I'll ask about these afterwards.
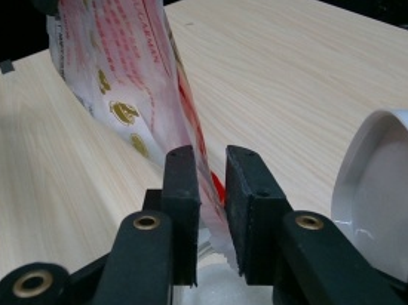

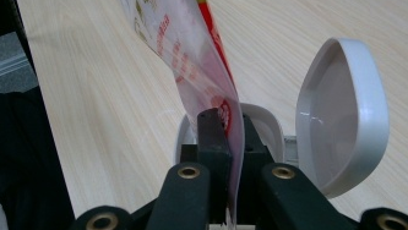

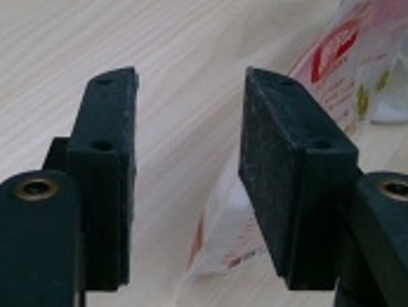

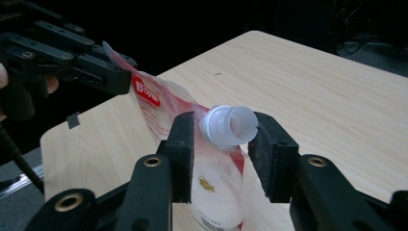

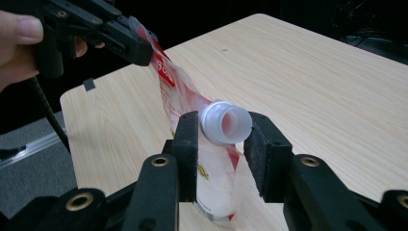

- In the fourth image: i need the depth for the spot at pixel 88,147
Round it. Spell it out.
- thirty-seven centimetres
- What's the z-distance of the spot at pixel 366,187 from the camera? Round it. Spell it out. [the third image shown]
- eight centimetres
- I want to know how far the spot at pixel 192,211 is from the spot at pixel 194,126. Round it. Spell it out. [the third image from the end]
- seven centimetres
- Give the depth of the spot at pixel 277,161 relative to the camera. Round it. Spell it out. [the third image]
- nine centimetres
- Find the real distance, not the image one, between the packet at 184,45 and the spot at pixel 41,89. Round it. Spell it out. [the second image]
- thirty-three centimetres
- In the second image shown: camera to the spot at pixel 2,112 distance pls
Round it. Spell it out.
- forty-three centimetres
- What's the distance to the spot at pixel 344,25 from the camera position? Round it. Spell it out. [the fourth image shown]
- one hundred fifty-two centimetres
